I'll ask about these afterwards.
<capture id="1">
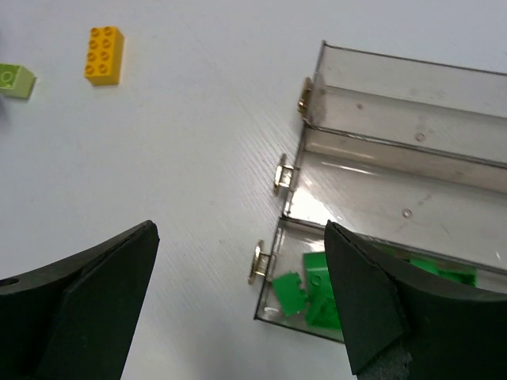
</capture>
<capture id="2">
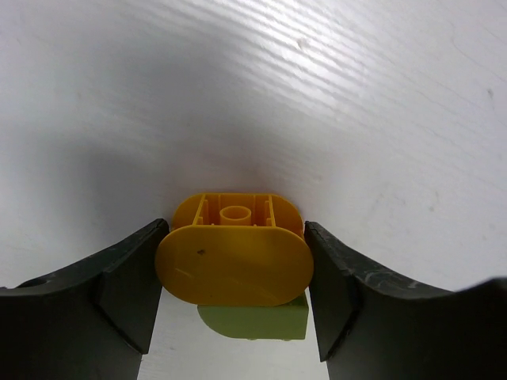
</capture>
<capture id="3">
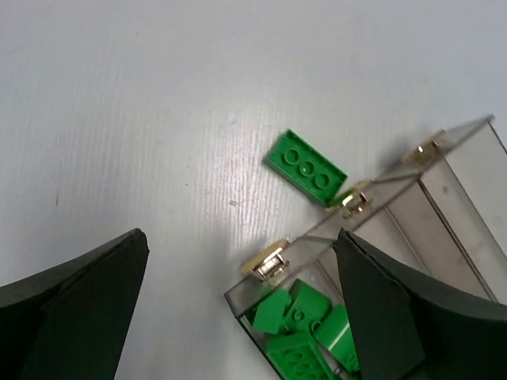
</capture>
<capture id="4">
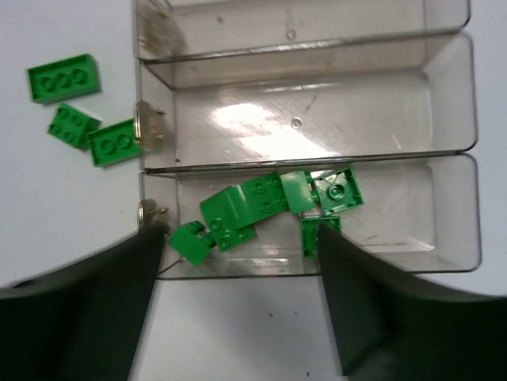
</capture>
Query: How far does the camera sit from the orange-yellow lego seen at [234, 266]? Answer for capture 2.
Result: 11.9 cm.
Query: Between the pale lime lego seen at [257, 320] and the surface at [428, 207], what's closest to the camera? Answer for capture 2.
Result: The pale lime lego seen at [257, 320].
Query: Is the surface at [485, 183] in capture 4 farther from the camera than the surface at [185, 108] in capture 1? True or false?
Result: False.
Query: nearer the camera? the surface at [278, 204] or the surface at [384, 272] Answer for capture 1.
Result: The surface at [384, 272].
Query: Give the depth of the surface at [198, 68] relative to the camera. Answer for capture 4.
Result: 23.7 cm.
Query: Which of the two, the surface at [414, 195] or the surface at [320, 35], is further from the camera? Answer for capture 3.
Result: The surface at [320, 35].
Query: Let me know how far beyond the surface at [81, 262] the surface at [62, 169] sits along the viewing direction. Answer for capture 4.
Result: 20.1 cm.
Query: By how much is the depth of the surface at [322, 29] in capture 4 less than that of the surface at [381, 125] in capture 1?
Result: 4.5 cm.
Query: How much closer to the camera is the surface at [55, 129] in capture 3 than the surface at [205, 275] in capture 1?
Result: 4.0 cm.
